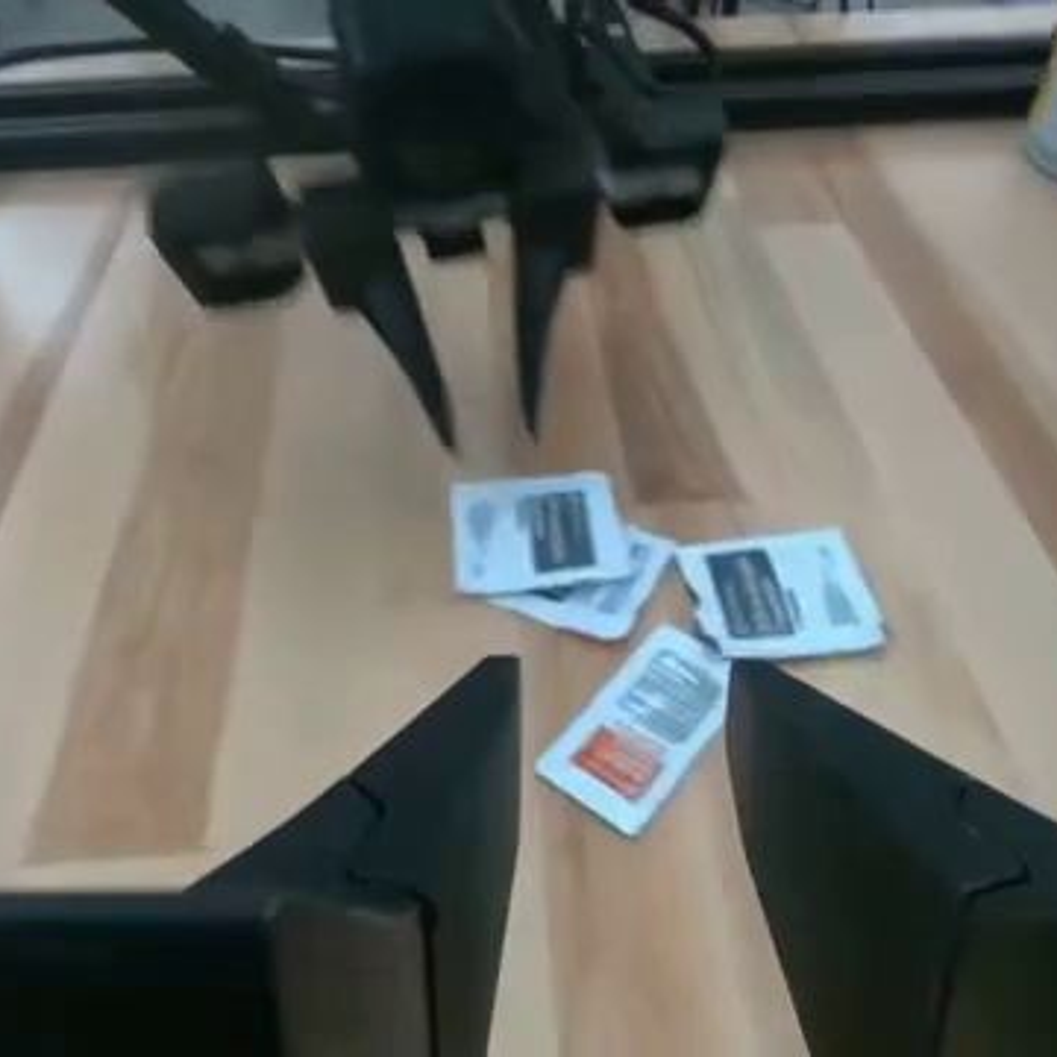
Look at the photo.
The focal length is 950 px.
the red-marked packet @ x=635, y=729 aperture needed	34 millimeters.
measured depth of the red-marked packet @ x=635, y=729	269 millimeters.
